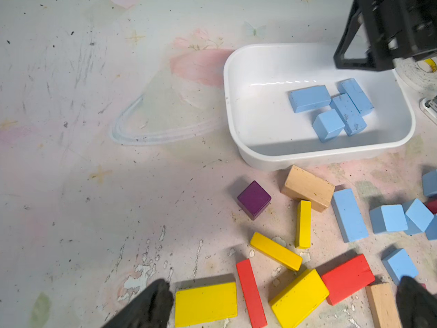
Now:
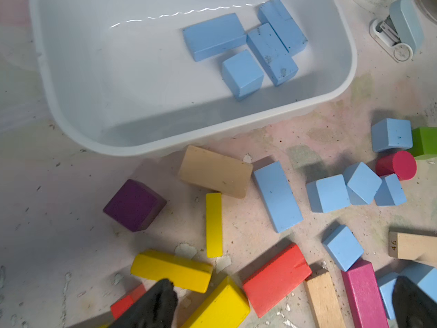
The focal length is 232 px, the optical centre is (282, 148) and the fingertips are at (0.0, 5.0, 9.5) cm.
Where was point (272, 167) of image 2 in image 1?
[346, 191]
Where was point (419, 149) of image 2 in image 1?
out of view
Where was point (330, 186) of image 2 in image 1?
[392, 211]
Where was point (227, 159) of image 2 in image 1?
[318, 178]
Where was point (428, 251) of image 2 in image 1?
out of view
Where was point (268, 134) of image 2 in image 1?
[341, 169]
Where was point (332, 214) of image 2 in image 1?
[390, 238]
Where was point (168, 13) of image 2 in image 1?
[281, 81]
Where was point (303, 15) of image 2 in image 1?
[371, 90]
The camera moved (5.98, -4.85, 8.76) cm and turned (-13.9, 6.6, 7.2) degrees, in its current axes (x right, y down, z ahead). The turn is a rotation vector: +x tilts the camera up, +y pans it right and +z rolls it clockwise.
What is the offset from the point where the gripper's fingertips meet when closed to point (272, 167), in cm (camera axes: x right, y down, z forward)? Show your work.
Same point in image 1: (346, 191)
Lens distortion: small
With the camera's turn undone = (346, 191) rotated by (13.9, -6.6, -7.2) degrees = (319, 128)
Shift in x = 319 - 272 = 47 px
Pixels from centre = 319 - 282 = 37 px
Depth = (focal length * move right - pixels from centre * move ahead) / shift = (232 * 5.98 - 37 * 8.76) / 47 = (1387.36 - 324.12) / 47 = 1063.24 / 47 = 22.6 cm
Right of the camera = (x - centre x) * depth / focal length = (272 - 282) * 22.6 / 232 = -1.0 cm
Down from the camera = (y - centre y) * depth / focal length = (167 - 148) * 22.6 / 232 = 1.9 cm
From the fingertips = (right, down, depth) - fingertips = (-1.0, 1.9, 22.6) - (0.0, 5.0, 9.5) = (-1.0, -3.1, 13.1) cm
Is that point where the fingertips would close? no
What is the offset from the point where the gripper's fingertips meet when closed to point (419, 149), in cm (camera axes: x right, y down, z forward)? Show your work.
Same point in image 1: out of view, so can't triangulate
Depth by eye ~ 26.2 cm
Right of the camera = (x - centre x) * depth / focal length = (419 - 282) * 26.2 / 232 = 15.5 cm
Down from the camera = (y - centre y) * depth / focal length = (149 - 148) * 26.2 / 232 = 0.1 cm
From the fingertips = (right, down, depth) - fingertips = (15.5, 0.1, 26.2) - (0.0, 5.0, 9.5) = (15.5, -4.9, 16.7) cm
Is that point where the fingertips would close? no
